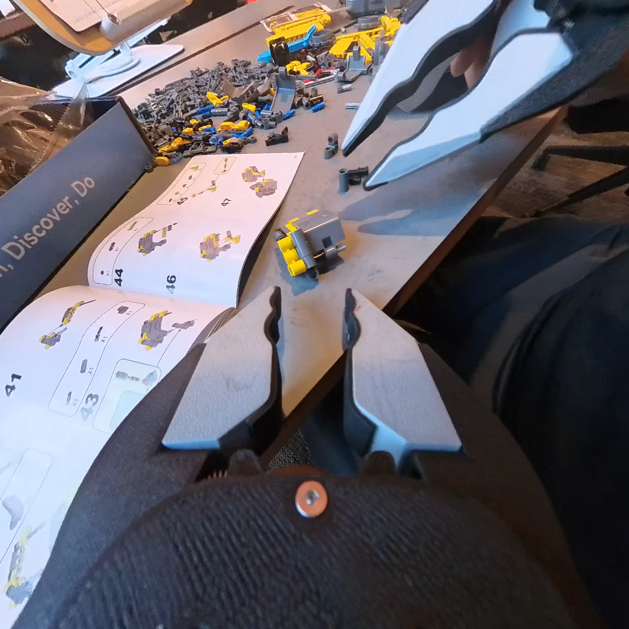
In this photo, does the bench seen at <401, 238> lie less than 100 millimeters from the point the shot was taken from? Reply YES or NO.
NO
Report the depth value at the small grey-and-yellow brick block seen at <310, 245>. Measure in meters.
0.163 meters
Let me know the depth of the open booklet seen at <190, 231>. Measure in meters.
0.201 meters
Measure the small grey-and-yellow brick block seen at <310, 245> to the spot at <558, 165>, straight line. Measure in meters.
1.537 meters
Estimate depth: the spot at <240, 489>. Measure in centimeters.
5.1 centimeters
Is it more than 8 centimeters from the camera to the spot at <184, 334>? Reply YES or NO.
YES
